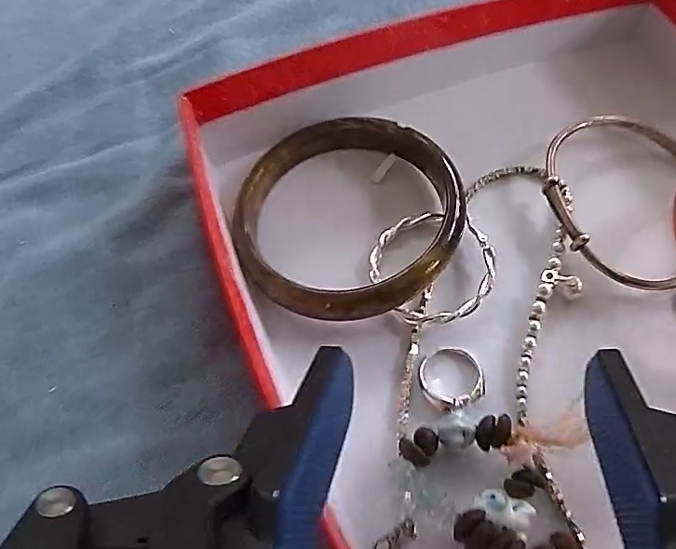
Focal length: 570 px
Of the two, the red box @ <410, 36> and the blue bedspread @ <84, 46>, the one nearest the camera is the red box.
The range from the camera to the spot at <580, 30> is 20.6 cm.
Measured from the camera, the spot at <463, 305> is 16.9 cm away.
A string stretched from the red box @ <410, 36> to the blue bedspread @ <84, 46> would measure 16.7 cm.
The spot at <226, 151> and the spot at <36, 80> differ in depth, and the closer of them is the spot at <226, 151>.
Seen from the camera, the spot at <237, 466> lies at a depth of 8.5 cm.
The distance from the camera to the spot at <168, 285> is 17.6 cm.
